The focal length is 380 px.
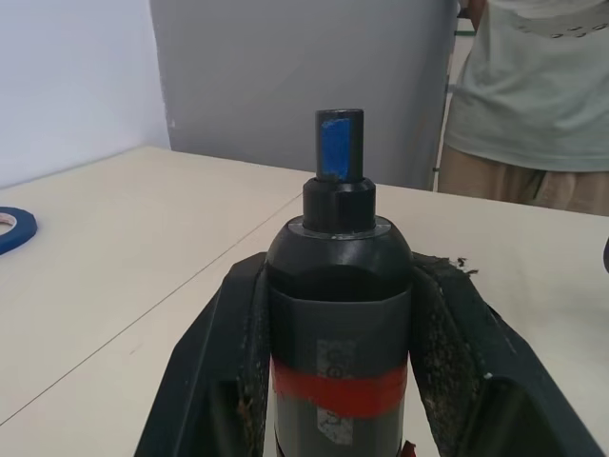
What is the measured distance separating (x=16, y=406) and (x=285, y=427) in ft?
0.642

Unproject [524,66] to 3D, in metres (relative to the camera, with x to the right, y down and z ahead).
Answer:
(0.462, -0.347, 0.782)

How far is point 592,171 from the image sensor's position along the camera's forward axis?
32.55 inches

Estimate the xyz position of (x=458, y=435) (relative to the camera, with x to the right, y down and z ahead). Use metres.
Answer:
(0.027, 0.036, 0.066)

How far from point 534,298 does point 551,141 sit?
2.210 feet

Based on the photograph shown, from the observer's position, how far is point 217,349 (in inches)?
2.50

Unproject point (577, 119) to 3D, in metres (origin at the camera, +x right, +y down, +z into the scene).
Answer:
(0.576, -0.236, 0.786)

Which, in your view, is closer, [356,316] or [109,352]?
[356,316]

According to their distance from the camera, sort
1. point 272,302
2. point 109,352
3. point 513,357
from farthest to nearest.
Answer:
1. point 109,352
2. point 272,302
3. point 513,357

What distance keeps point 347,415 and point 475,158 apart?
0.901 m

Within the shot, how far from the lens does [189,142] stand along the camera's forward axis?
0.772 metres

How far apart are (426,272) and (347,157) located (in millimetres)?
29

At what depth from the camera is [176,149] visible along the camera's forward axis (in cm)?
79.0

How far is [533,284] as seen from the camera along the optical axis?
1.041ft

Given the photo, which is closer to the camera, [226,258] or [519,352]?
[519,352]

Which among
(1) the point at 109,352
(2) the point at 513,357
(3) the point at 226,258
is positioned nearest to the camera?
(2) the point at 513,357

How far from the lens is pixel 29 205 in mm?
465

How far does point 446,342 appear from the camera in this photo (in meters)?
0.068

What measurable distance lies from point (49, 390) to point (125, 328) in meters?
0.059

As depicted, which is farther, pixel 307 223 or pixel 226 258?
pixel 226 258

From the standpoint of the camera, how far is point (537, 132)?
32.10 inches

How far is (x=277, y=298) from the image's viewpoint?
0.081 meters

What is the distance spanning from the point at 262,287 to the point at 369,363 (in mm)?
28
